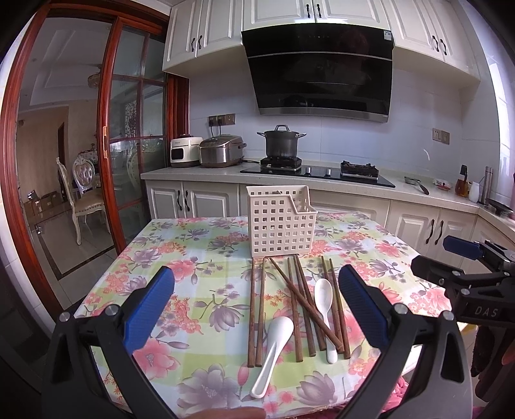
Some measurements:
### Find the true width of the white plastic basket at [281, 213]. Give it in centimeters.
14.5

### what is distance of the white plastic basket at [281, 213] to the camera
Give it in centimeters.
40.4

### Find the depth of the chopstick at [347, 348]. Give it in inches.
8.0

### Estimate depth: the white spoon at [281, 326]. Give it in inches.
9.7

